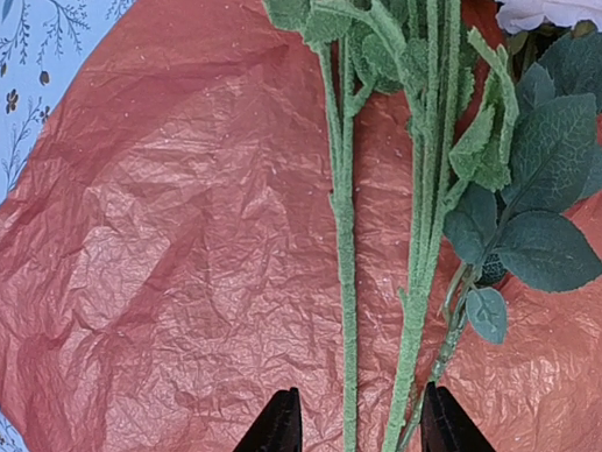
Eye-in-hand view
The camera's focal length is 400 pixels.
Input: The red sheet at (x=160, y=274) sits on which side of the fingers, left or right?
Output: left
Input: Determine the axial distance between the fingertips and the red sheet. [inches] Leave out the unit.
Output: 3.7
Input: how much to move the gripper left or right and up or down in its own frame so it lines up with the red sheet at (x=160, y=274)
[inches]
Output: 4.1 left; 1.1 down
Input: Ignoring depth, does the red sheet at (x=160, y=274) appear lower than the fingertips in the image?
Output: no
